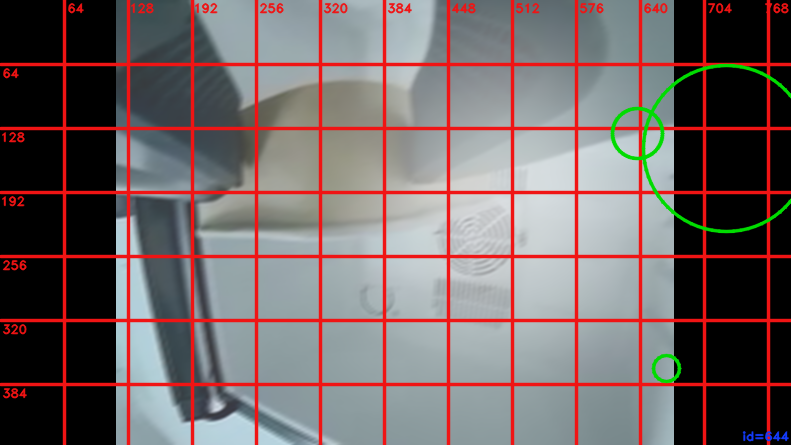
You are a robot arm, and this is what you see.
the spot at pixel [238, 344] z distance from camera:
28.5 cm
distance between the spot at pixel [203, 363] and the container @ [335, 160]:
28.8 cm
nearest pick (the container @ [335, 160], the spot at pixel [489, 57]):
The spot at pixel [489, 57]
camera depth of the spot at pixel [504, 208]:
35.3 cm
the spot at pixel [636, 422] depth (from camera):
19.6 cm
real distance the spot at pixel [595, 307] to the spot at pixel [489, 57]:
32.3 cm
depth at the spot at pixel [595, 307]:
31.2 cm
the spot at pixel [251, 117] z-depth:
10.1 cm
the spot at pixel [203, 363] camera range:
26.7 cm
